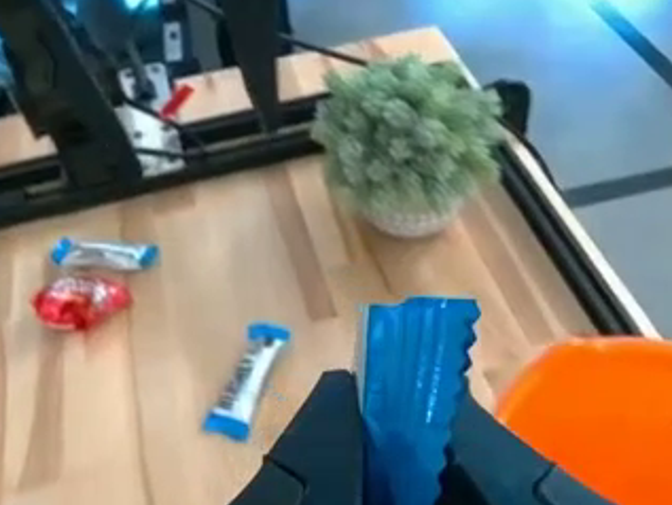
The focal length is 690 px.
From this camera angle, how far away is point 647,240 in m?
1.69

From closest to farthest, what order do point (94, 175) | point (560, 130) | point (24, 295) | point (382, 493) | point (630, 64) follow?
point (382, 493)
point (24, 295)
point (94, 175)
point (560, 130)
point (630, 64)

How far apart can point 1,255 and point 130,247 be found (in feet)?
0.42

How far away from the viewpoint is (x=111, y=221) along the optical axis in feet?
2.13

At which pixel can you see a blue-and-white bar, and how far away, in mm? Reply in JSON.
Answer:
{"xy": [408, 427], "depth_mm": 82}

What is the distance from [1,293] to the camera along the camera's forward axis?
0.60 m

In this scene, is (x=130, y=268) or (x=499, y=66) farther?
(x=499, y=66)

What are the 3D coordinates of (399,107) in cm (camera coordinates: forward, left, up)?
(50.8, -4.6, 10.4)

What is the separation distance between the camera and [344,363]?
51.7cm

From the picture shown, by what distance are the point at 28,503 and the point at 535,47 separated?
2232 millimetres

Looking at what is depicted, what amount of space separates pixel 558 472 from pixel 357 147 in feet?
1.51

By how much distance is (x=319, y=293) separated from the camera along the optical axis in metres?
0.57

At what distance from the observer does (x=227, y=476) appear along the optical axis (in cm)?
46.2

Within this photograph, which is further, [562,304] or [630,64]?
[630,64]

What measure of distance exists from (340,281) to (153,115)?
274 mm

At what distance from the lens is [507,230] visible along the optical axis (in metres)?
0.60

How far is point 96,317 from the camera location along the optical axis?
0.56m

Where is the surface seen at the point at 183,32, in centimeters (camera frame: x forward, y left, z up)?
(196.5, 42.4, 60.7)
